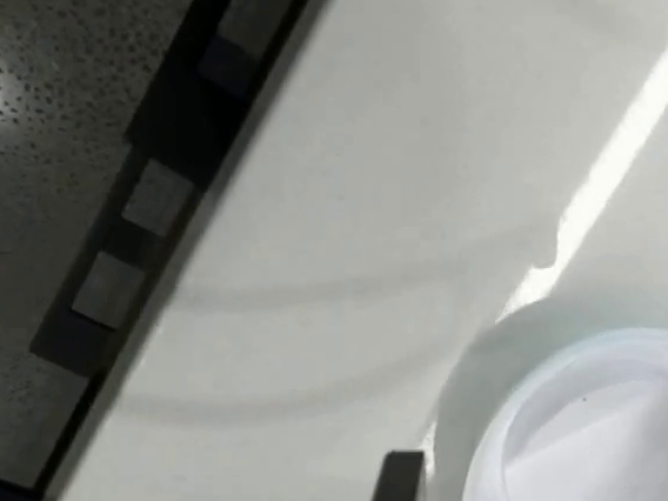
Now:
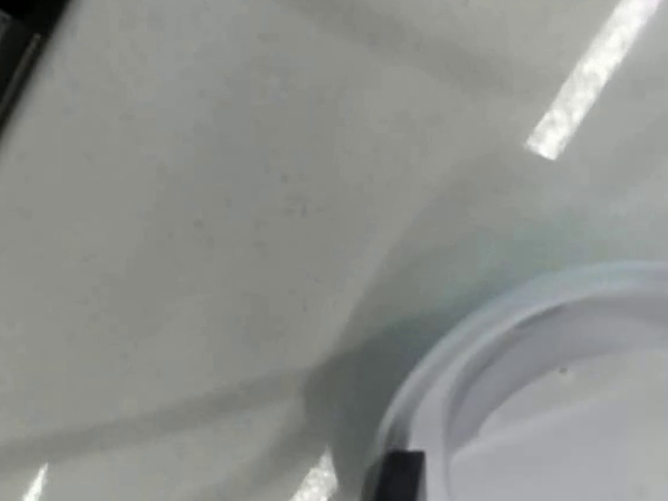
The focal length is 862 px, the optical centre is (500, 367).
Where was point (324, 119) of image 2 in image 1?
[379, 243]
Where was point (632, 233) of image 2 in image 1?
[590, 306]
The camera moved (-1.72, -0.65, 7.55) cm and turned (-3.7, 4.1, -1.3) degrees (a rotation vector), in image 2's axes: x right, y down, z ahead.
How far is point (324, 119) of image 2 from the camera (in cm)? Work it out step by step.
Match in image 1: (379, 243)
Lens distortion: small
Without the rotation = (379, 243) rotated by (3.7, -4.1, 1.3) degrees = (317, 180)
Disparity in y = 180 - 119 = 61 px
Pixels from centre = 180 - 367 = -187 px
Depth = (focal length * move down - pixels from centre * move ahead) / disparity = (862 * (-0.65) - (-187) * 7.55) / 61 = (-560.3 - (-1411.85)) / 61 = 851.55 / 61 = 14.0 cm
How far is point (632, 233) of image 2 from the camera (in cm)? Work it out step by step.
Match in image 1: (590, 306)
Lens distortion: small
Without the rotation = (590, 306) rotated by (3.7, -4.1, 1.3) degrees = (530, 252)
Disparity in x = 530 - 632 = -102 px
Pixels from centre = 530 - 500 = 30 px
Depth = (focal length * move right - pixels from centre * move ahead) / disparity = (862 * (-1.72) - 30 * 7.55) / (-102) = (-1482.64 - 226.5) / (-102) = -1709.14 / (-102) = 16.8 cm
